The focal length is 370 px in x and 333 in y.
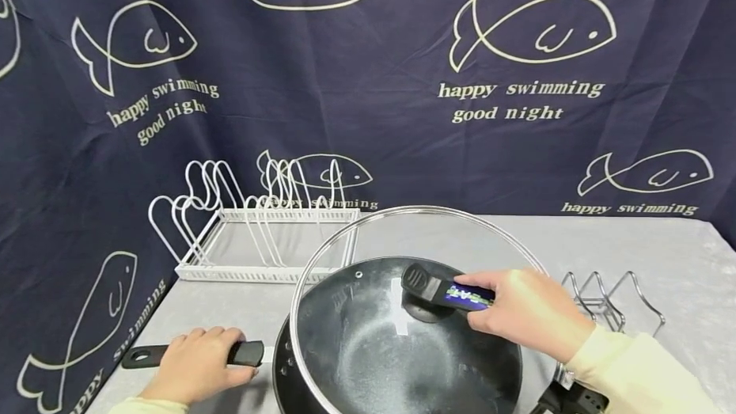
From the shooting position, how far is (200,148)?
76.1cm

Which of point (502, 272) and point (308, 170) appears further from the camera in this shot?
point (308, 170)

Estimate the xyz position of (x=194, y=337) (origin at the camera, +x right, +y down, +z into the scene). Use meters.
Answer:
(-0.204, 0.172, 0.461)

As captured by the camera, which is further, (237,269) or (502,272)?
(237,269)

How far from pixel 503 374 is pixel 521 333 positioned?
0.555ft

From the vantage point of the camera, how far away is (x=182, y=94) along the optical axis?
68.6 centimetres

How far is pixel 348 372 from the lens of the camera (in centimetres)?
54.0

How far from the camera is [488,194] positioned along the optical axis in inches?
28.82

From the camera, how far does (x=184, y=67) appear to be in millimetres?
649

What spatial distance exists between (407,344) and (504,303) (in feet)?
0.93

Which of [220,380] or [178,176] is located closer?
[220,380]

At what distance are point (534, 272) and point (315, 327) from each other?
0.46 meters

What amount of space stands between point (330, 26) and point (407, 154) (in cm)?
27.0

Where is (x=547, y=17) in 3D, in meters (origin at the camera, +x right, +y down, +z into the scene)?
(0.256, -0.300, 0.505)

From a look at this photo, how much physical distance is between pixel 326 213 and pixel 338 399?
380 mm

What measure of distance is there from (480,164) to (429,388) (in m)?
0.42

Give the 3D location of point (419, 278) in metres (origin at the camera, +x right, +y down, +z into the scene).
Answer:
(0.054, 0.083, 0.394)

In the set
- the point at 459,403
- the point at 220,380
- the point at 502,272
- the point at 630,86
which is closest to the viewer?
the point at 502,272

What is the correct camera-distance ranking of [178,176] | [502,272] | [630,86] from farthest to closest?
[178,176] > [630,86] > [502,272]

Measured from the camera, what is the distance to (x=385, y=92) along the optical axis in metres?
0.59

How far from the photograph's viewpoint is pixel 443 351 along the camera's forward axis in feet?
1.76

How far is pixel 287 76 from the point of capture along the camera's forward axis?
0.60 m

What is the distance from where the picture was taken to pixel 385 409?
0.50 metres
